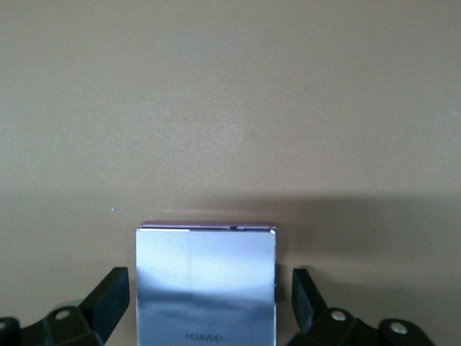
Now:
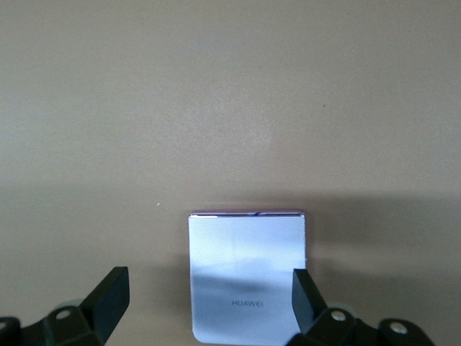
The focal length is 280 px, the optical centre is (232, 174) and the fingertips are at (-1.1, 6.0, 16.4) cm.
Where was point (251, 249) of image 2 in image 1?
[212, 268]
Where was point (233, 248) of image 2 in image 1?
[189, 267]
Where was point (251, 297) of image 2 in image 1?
[209, 328]
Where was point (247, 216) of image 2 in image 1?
[206, 230]
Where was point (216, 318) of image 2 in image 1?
out of view
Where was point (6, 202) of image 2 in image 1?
out of view
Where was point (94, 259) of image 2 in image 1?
[40, 274]
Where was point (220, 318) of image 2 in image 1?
out of view
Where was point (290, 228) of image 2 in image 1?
[258, 246]
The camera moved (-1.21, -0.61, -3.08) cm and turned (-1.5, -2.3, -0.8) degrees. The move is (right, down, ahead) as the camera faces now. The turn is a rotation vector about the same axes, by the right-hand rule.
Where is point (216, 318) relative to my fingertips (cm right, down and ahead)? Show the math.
Same point in image 1: out of view, so can't triangulate
Depth ≈ 17.4 cm
Right of the camera ≈ -1.0 cm
Down from the camera ≈ 9.1 cm
Offset = (right, down, depth) − fingertips = (-1.0, 9.1, 17.4) − (-1.1, 6.0, 16.4) = (0.1, 3.1, 1.0) cm
If I closed now, would that point be between the fingertips? no
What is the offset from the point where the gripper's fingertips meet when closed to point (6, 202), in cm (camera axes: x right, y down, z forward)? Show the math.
Same point in image 1: out of view, so can't triangulate
Depth ≈ 22.4 cm
Right of the camera ≈ -18.3 cm
Down from the camera ≈ 2.3 cm
Offset = (right, down, depth) − fingertips = (-18.3, 2.3, 22.4) − (-1.1, 6.0, 16.4) = (-17.2, -3.7, 6.0) cm
If I closed now, would that point be between the fingertips? no
